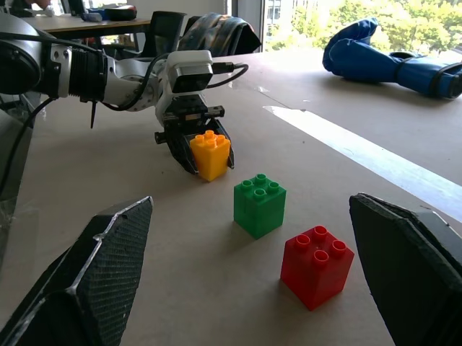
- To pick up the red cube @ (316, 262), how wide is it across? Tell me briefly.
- For the red cube @ (316, 262), the width is 4.6 cm.
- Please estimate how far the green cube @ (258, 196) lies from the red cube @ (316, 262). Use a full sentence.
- The distance separating the green cube @ (258, 196) and the red cube @ (316, 262) is roughly 6.7 cm.
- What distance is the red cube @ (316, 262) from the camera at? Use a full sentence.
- The estimated depth of the red cube @ (316, 262) from the camera is 16.4 cm.
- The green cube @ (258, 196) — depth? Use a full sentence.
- By my estimate, the green cube @ (258, 196) is 21.5 cm from the camera.
